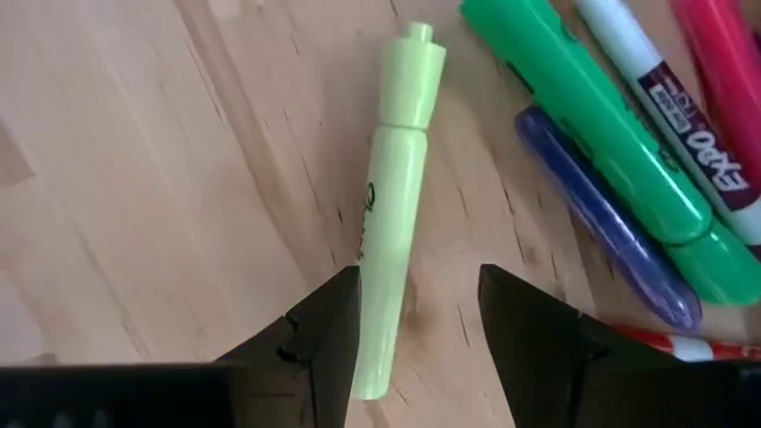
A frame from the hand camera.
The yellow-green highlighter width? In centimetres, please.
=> 1.5 centimeters
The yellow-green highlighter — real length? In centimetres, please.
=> Estimated 10.9 centimeters.
